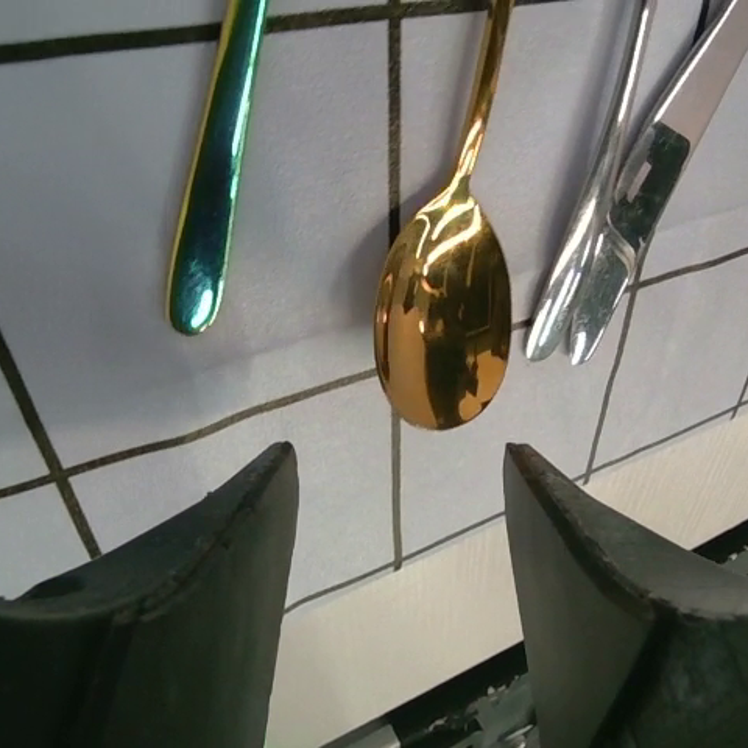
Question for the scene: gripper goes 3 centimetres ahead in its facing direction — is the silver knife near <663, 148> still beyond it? yes
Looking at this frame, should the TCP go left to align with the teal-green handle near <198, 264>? yes
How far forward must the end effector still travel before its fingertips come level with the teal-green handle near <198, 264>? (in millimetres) 18
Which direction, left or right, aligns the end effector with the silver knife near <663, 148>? right
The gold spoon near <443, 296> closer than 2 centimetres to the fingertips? no
